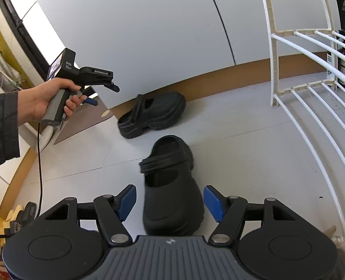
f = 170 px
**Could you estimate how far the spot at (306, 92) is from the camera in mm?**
410

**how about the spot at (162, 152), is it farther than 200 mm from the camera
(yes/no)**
yes

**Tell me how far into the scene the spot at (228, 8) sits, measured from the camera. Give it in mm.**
357

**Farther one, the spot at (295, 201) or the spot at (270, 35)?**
spot at (270, 35)

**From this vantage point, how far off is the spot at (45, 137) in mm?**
1090

